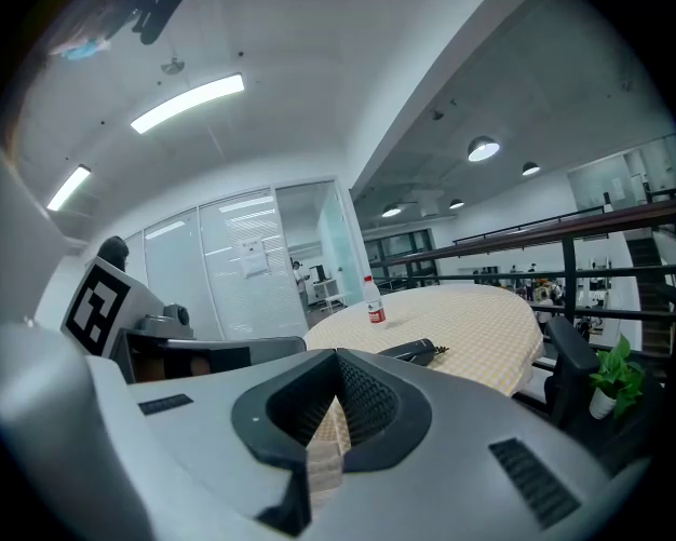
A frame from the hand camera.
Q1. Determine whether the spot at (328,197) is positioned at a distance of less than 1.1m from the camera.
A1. nope

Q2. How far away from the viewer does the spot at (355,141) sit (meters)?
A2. 1.72

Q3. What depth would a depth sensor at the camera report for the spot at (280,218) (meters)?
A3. 2.03

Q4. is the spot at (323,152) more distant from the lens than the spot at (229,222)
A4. yep

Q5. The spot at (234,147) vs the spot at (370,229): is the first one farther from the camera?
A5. nope

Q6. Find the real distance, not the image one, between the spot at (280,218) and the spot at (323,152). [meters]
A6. 1.24

